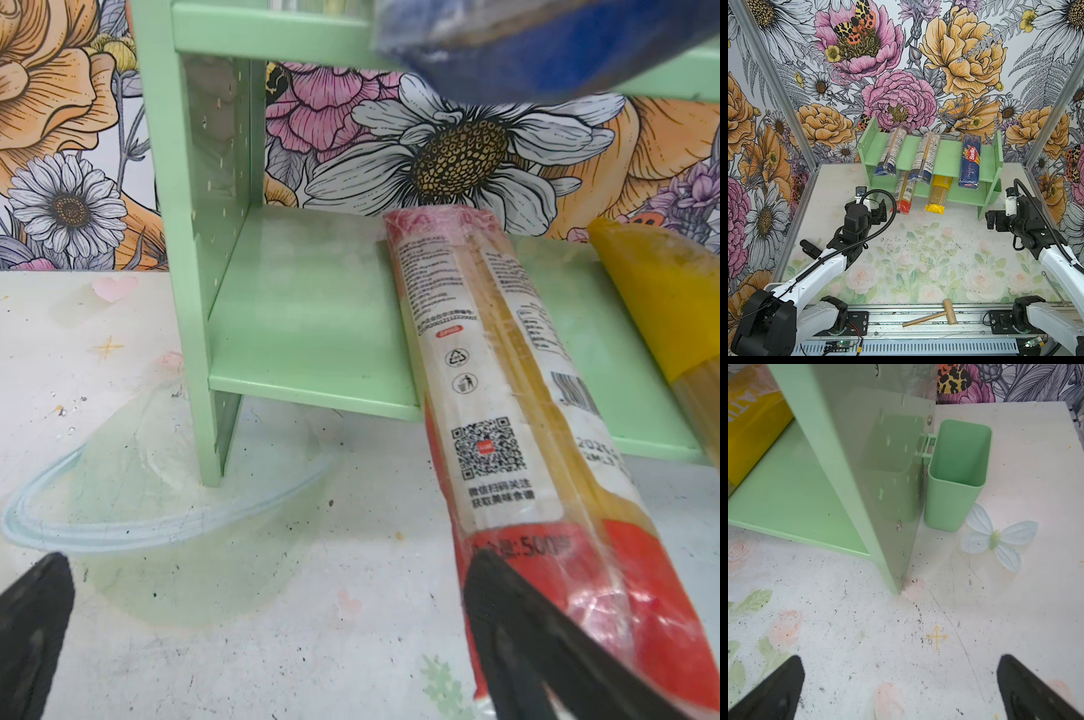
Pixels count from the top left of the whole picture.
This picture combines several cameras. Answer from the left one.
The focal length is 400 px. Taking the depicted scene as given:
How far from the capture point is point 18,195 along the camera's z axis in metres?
0.380

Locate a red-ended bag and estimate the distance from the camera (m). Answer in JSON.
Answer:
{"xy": [519, 404], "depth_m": 0.189}

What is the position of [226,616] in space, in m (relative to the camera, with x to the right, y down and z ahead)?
(-0.085, 0.151, 0.247)

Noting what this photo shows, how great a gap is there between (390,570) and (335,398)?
0.462 ft

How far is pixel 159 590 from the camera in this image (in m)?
0.244

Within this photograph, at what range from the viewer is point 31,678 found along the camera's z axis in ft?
0.228

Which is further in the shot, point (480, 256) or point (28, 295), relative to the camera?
point (28, 295)

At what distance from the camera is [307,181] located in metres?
0.458

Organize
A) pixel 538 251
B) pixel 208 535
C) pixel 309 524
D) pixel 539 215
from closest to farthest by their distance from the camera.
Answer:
pixel 208 535, pixel 309 524, pixel 538 251, pixel 539 215

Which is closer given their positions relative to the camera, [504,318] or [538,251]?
[504,318]

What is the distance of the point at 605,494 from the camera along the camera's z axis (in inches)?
6.41

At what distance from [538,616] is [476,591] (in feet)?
0.085

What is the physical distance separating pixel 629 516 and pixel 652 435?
0.352ft

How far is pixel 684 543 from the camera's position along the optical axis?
360mm

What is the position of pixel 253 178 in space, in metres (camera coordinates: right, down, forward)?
(-0.092, -0.143, 0.327)

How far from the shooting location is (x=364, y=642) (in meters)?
0.260

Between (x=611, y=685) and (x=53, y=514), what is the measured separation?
0.318m

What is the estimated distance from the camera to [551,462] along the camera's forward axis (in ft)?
0.558
